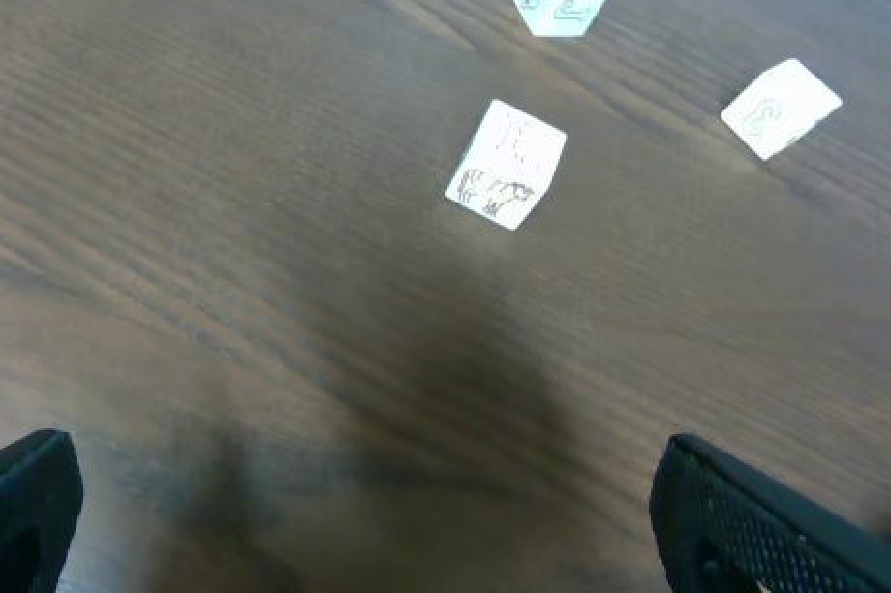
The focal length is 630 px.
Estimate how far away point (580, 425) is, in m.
0.21
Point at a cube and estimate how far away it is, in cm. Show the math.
Location: (785, 101)
Opposite edges: (753, 81), (805, 133)
Span in pixels = √((805 − 753)² + (133 − 81)²) = 74 px
Actual span ≈ 3.2 cm
Depth = focal length × actual span / span in pixels = 630 × 3.2 / 74 = 27.2 cm
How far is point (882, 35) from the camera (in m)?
0.38
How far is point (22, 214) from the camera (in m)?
0.20
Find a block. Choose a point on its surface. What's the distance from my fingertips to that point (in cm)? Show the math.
Where the fingertips would meet: at (354, 468), depth ≈ 9.5 cm
Block: at (504, 175), depth ≈ 21.9 cm
Forward = object depth − fingertip depth = 21.9 − 9.5 = 12.4 cm
Right of the fingertips ≈ 5.1 cm
Down from the fingertips ≈ -5.8 cm
Straight-line distance = √(forward² + right² + down²) = √(12.4² + 5.1² + (-5.8)²) = 14.6 cm
